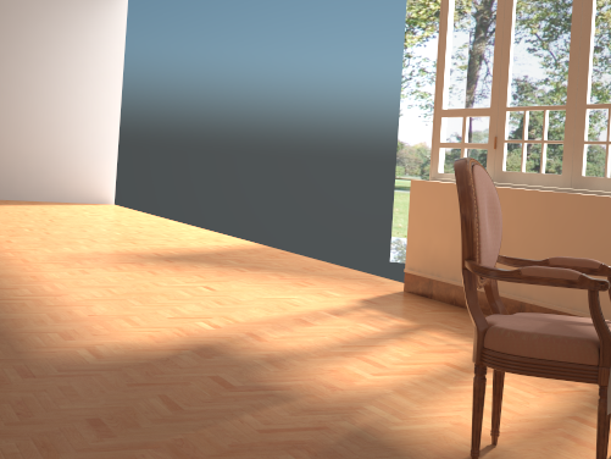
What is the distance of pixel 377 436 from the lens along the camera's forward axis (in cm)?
359

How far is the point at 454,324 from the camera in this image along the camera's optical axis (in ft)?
20.5

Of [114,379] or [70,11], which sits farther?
[70,11]

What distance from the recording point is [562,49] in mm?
6326

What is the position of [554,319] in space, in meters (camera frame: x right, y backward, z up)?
(0.79, -3.43, -0.29)

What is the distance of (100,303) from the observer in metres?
6.29

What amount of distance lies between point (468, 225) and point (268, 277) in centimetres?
497

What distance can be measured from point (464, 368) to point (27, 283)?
3.23 m

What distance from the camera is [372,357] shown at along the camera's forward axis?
504 centimetres

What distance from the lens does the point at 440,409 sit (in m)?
4.03

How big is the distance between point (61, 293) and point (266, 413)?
3083 mm

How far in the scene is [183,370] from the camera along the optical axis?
450 cm

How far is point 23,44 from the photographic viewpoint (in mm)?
16531

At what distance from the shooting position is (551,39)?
6.43 meters

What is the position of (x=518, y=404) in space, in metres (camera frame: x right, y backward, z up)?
(0.83, -4.18, -0.67)

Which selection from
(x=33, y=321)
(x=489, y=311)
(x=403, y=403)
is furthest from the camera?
(x=489, y=311)

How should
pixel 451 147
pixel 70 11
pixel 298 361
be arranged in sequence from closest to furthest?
pixel 298 361 < pixel 451 147 < pixel 70 11

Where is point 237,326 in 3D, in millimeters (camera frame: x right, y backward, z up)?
(-352, -5721, -501)

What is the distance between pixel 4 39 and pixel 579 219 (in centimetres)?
1246

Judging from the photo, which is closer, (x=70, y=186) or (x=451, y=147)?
(x=451, y=147)

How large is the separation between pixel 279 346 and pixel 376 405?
1.23 metres

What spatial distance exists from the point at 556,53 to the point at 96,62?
11.7m

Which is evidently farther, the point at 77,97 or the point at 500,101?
the point at 77,97
